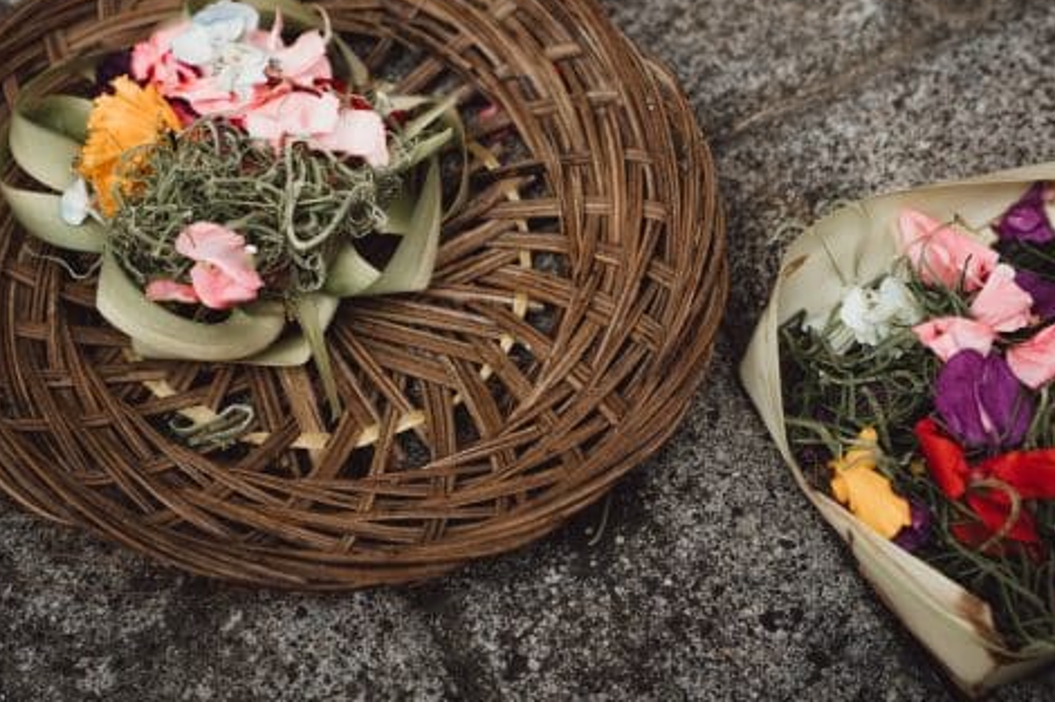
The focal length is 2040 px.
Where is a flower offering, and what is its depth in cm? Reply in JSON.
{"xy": [230, 176], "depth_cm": 60.2}
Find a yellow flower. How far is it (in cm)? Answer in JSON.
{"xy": [122, 135], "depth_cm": 60.6}
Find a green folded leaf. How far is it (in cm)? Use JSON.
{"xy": [182, 330], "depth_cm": 59.6}
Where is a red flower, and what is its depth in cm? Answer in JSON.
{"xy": [997, 485], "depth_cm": 57.7}
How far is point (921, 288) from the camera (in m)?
0.623
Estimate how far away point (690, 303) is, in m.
0.607
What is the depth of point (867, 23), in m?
0.720
